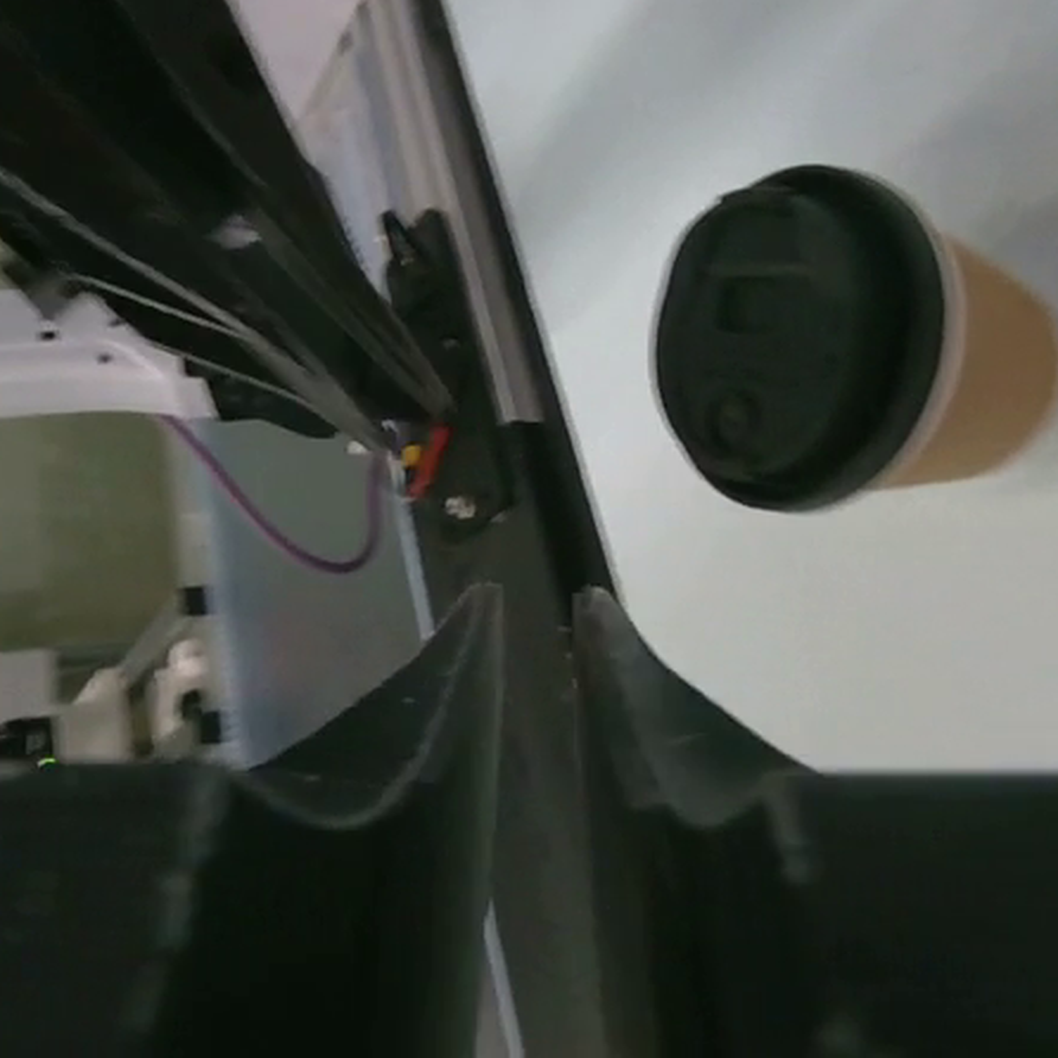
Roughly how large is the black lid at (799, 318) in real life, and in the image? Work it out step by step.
True span ~ 8.5 cm
Edge pixels: (799, 167), (799, 508)
Span in the image = 508 - 167 = 341 px
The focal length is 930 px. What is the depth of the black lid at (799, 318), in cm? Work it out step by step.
Depth = focal length * true span / span in the image = 930 * 8.5 / 341 = 23.2 cm
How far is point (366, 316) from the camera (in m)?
0.204
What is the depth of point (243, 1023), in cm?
3.5
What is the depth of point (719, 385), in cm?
24.3
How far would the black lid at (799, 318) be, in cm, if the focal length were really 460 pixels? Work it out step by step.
Depth = focal length * true span / span in the image = 460 * 8.5 / 341 = 11.5 cm
